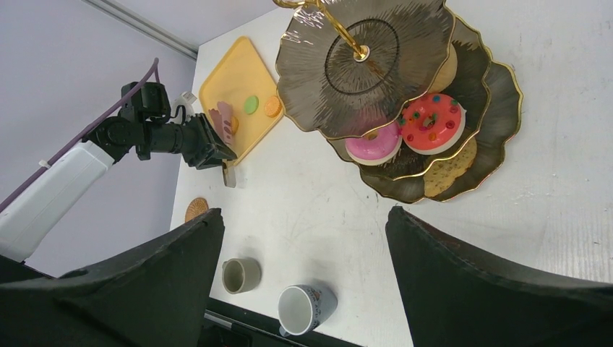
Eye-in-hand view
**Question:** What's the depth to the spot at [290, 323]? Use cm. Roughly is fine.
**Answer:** Roughly 46 cm from the viewpoint.

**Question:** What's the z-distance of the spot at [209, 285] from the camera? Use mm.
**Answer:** It's roughly 130 mm from the lens.

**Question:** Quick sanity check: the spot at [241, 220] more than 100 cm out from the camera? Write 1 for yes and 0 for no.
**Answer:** 0

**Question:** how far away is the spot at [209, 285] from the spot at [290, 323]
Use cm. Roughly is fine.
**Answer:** That's roughly 38 cm.

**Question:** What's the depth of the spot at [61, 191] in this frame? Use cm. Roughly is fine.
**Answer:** Maybe 43 cm.

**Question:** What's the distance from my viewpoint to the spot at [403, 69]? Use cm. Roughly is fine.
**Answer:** The spot at [403, 69] sits about 25 cm away.

